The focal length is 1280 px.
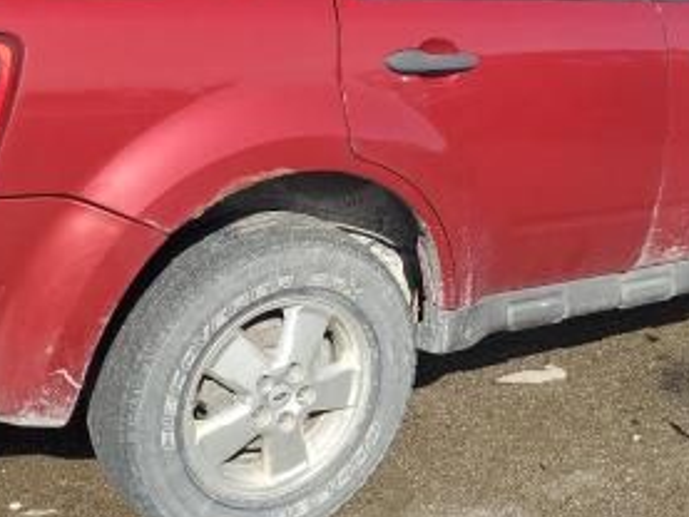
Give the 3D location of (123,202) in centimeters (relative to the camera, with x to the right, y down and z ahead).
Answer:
(-48, -12, 279)

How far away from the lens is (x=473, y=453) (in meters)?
3.77

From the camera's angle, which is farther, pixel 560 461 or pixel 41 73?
pixel 560 461

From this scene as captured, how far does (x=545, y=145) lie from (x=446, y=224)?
36 cm

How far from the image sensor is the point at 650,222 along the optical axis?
372cm

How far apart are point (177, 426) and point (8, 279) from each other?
1.81 ft

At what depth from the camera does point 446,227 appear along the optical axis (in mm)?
3301

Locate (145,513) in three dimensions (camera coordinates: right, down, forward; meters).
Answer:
(-0.47, 0.60, 3.12)

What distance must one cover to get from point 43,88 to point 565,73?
4.57ft

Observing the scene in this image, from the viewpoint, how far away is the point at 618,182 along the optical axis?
3573mm

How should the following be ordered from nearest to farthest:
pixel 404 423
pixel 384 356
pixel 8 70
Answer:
pixel 8 70 < pixel 384 356 < pixel 404 423

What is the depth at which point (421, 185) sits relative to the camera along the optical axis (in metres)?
3.18

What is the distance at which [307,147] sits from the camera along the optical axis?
117 inches

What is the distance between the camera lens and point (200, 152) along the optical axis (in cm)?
283

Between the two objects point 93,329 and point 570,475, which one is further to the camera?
point 570,475

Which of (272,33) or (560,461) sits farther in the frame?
(560,461)

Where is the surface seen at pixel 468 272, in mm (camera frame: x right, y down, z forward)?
(331, 35, 3416)

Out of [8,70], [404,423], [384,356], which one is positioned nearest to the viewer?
[8,70]

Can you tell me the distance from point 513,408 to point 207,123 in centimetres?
167

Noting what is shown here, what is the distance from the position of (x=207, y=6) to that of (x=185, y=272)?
61cm

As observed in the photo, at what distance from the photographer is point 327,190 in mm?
3257

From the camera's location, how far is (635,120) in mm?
3524

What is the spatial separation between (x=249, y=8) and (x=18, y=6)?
0.52 m
